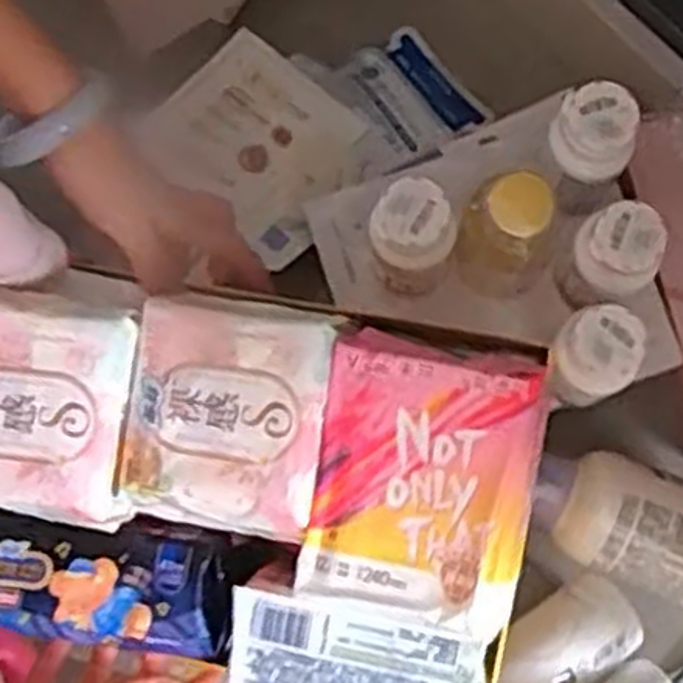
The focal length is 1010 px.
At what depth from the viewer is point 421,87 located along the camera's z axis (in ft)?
2.612

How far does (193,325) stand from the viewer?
48.3 cm

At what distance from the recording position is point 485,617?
1.472ft

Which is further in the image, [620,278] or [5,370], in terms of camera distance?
[620,278]

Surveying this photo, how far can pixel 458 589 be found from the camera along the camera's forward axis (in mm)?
442

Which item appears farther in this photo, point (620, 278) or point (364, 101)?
point (364, 101)

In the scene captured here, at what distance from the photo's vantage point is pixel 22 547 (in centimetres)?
52.6

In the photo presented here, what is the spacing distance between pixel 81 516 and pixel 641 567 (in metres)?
0.335

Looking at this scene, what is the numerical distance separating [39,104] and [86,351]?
11.9 cm

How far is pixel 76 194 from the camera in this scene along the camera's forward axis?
1.671ft

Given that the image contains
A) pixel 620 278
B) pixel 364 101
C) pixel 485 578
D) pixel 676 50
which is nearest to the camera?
pixel 485 578

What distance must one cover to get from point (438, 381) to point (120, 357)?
15.2 cm

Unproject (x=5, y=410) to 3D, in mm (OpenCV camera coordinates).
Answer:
(-158, 33, 489)

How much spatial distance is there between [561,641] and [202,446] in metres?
0.270

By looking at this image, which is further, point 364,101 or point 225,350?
point 364,101

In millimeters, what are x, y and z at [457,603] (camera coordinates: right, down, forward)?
(52, 116, 441)

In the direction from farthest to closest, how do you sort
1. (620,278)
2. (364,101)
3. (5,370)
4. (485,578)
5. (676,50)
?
1. (364,101)
2. (676,50)
3. (620,278)
4. (5,370)
5. (485,578)

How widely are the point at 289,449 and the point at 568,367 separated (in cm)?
18.4

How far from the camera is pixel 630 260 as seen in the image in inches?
21.61

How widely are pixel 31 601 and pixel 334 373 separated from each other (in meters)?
0.199

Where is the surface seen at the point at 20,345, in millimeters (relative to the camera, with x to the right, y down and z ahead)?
(-150, 2, 488)

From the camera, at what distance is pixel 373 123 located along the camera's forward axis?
0.767 m

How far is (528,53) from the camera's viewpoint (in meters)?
0.776
